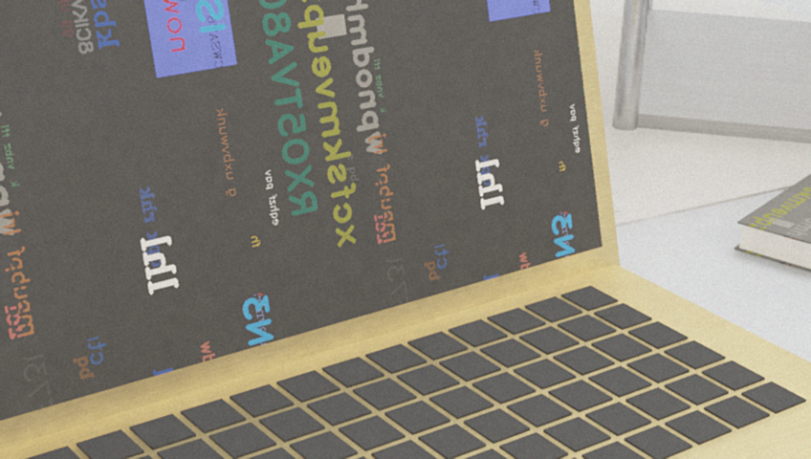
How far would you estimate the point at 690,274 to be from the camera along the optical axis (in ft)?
2.205

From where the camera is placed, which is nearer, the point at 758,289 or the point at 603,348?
the point at 603,348

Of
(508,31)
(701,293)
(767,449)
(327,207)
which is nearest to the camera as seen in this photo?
(767,449)

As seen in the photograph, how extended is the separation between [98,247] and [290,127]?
0.084 meters

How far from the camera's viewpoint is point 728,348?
58.2cm

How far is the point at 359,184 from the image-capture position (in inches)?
22.52

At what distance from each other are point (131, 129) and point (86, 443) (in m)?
0.104

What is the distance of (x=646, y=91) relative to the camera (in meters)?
0.878

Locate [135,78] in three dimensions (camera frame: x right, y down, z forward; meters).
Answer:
(-0.090, -0.050, 0.518)

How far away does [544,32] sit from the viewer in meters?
0.619

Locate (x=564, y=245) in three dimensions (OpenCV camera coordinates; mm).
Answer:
(65, 6, 632)

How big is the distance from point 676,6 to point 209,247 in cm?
62.8

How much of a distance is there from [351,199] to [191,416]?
0.338 ft

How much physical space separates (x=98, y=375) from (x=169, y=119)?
8.9 centimetres

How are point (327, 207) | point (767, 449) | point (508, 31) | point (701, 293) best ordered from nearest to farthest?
1. point (767, 449)
2. point (327, 207)
3. point (508, 31)
4. point (701, 293)

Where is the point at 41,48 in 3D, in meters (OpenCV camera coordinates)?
(-0.116, -0.058, 0.498)

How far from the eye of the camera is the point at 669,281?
0.665 meters

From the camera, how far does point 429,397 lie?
0.538m

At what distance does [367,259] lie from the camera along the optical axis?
0.576m

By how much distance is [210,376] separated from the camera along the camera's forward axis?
54.1cm

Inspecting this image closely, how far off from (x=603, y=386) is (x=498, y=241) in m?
0.087
